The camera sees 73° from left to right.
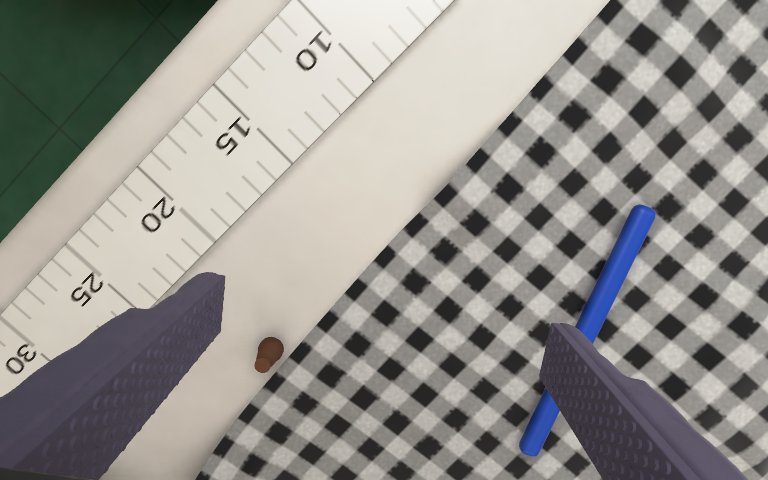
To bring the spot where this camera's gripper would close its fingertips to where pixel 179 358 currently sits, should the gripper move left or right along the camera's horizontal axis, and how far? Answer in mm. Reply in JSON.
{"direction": "left", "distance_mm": 64}

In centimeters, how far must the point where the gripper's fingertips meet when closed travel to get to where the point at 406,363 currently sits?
22.2

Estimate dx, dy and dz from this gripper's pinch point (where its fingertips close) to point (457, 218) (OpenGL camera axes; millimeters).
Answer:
(54, 51, -179)

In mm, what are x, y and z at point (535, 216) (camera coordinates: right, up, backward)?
(114, 18, -388)

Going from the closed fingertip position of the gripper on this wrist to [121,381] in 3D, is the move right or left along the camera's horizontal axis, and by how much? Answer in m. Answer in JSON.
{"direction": "left", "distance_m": 0.062}

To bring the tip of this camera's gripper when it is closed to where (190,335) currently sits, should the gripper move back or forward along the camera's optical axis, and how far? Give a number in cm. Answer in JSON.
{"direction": "back", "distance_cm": 3.9}

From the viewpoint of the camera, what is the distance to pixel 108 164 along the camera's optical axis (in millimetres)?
386

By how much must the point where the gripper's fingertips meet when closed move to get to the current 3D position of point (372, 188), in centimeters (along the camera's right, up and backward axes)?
(-0.9, 7.3, -18.3)

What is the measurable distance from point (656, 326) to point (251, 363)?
32.5cm

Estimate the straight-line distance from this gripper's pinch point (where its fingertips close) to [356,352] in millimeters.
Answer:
219

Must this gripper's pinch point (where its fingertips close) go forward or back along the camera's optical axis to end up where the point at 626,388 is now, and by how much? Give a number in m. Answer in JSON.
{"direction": "back", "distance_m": 0.054}

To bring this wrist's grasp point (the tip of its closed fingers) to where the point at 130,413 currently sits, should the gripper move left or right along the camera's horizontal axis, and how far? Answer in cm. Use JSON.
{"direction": "left", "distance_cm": 6.4}

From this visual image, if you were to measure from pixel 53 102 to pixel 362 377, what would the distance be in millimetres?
1045

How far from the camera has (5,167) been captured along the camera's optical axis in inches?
44.33

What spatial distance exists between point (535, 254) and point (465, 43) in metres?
0.17

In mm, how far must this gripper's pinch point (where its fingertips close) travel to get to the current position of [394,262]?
195

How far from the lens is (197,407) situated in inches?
16.84

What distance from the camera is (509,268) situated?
40.0 cm

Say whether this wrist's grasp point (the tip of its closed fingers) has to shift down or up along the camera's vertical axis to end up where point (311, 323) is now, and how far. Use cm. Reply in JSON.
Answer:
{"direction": "down", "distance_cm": 3.2}

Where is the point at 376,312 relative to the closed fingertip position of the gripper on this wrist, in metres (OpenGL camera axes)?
(-0.007, -0.023, -0.203)
